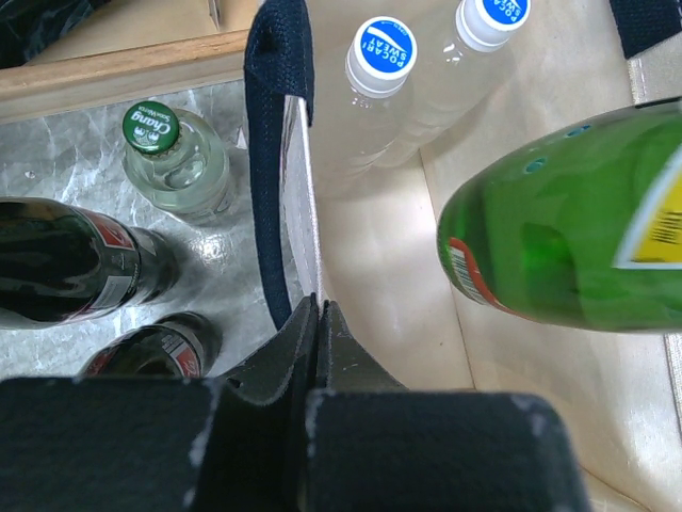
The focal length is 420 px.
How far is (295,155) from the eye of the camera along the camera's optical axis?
5.78 inches

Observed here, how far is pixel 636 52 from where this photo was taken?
0.575ft

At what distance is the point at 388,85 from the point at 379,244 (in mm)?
215

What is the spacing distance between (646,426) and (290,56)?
240 millimetres

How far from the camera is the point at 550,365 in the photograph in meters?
0.28

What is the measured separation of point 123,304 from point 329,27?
8.31 inches

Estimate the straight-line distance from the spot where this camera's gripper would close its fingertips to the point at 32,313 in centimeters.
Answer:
12.1

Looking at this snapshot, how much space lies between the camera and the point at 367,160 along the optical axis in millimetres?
275

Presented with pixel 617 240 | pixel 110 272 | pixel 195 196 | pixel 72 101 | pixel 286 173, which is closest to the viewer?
pixel 617 240

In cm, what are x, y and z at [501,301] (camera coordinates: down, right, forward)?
(1.4, 5.4, 14.0)

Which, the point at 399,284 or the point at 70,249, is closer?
the point at 70,249

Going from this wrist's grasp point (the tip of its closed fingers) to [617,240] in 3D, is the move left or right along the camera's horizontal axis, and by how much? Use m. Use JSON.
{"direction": "right", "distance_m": 0.071}

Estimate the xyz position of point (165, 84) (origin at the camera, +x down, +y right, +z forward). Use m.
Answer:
(-0.149, -0.149, 0.355)

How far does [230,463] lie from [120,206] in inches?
14.56

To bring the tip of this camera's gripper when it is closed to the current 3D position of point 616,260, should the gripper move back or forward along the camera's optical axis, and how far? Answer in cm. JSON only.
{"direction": "back", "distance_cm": 5.1}

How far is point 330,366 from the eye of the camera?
86 mm

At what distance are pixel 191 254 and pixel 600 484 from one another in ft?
1.12

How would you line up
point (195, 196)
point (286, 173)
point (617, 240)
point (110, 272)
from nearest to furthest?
1. point (617, 240)
2. point (286, 173)
3. point (110, 272)
4. point (195, 196)

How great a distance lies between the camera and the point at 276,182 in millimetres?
176

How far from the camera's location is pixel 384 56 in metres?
0.19

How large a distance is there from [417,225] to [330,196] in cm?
8.9

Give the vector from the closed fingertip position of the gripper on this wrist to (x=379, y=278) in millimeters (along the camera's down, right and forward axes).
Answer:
(1, 44, 248)

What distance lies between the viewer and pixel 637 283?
96mm

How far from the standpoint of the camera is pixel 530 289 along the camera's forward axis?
0.404 feet

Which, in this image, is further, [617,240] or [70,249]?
[70,249]

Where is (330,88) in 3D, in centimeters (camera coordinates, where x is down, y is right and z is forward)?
(-8.8, -0.4, 21.4)
